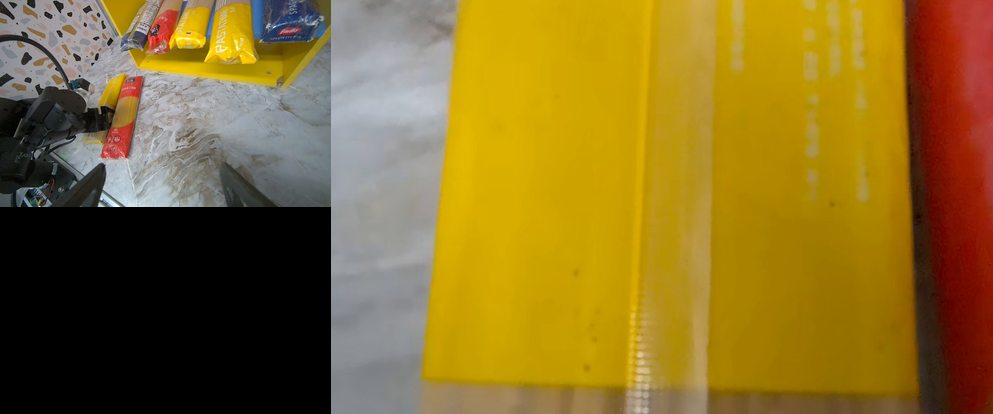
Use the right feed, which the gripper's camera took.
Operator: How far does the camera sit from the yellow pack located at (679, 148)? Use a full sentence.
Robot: As far as I can tell, the yellow pack located at (679, 148) is 8.5 centimeters from the camera.
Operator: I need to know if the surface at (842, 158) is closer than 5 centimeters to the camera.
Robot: no
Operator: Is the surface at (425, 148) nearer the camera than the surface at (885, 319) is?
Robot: no
